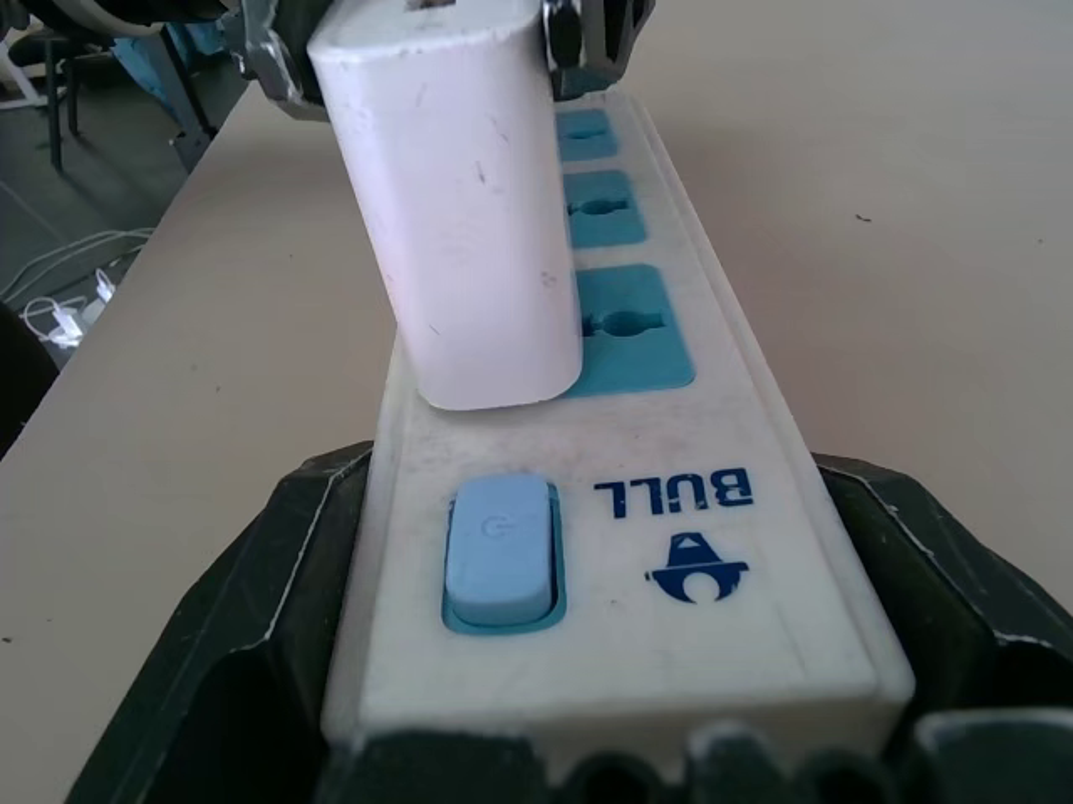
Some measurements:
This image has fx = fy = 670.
Input: Setting something down next to the blue switch but not between the long white power strip and the blue switch, which side of the blue switch should it go, right or left?
Output: Left.
Input: A vertical partition drawn in the image halfway between the blue switch and the long white power strip splits the picture in two. Which part holds the long white power strip: left or right?
Output: Right.
